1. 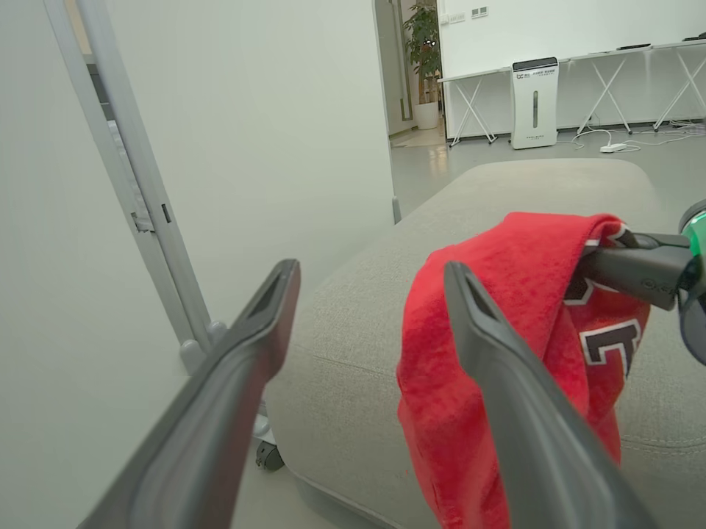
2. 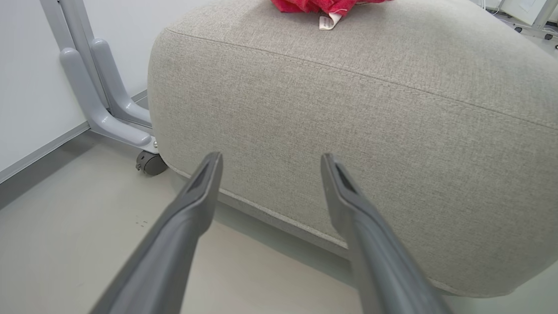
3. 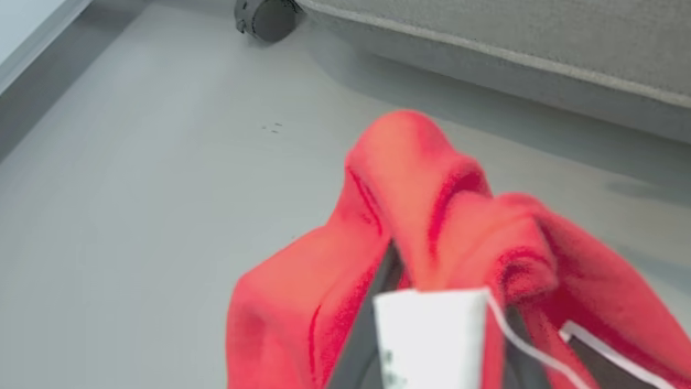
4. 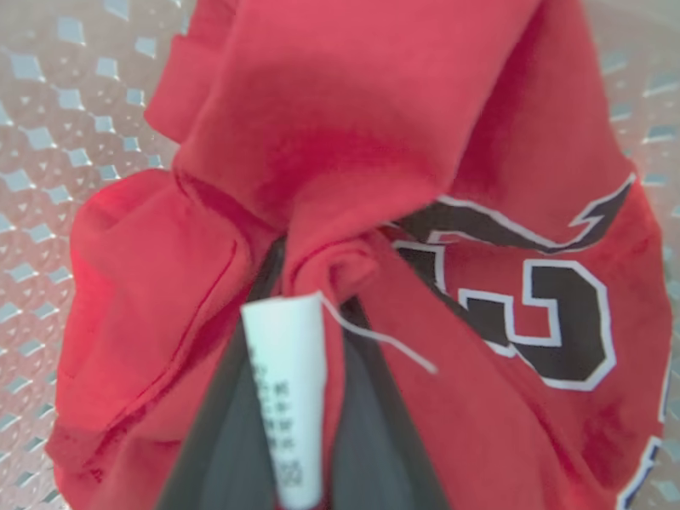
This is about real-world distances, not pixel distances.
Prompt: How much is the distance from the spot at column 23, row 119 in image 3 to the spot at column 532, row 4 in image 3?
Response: 21.6 in.

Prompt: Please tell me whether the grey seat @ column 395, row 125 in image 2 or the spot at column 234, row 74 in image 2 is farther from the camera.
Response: The spot at column 234, row 74 in image 2.

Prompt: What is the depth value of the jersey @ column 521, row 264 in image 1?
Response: 6.6 in.

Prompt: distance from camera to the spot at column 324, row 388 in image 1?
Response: 17.3 in.

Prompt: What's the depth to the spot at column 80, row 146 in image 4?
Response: 4.4 in.

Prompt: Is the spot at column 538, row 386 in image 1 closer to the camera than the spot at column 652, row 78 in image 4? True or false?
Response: True.

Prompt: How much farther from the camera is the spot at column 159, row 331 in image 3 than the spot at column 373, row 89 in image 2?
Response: 8.8 in.

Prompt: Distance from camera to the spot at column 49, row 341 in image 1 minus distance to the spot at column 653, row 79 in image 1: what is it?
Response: -83.1 in.

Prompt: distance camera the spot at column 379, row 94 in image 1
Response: 50.5 in.

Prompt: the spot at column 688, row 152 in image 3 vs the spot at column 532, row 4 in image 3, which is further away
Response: The spot at column 688, row 152 in image 3.

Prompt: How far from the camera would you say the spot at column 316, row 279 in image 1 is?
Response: 41.1 in.

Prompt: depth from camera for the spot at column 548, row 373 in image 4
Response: 5.3 in.

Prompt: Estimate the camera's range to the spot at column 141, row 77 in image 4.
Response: 4.3 in.

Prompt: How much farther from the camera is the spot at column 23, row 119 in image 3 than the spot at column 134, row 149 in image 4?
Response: 19.5 in.

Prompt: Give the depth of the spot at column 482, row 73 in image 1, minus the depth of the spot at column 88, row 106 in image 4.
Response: 126.6 in.

